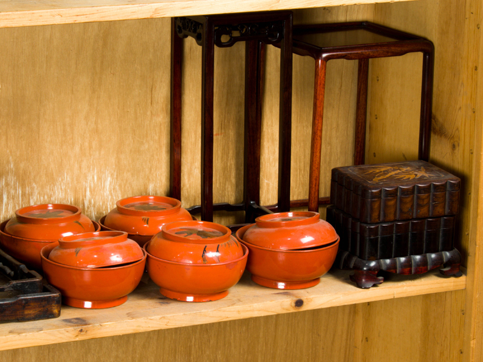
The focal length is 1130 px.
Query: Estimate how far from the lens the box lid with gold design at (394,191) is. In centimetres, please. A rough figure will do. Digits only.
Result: 133
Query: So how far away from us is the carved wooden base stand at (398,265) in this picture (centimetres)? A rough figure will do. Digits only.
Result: 135
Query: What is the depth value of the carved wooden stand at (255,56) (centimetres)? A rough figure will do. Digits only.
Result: 150
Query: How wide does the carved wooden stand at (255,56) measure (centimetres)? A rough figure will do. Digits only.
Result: 15
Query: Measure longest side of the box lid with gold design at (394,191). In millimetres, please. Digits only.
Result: 149
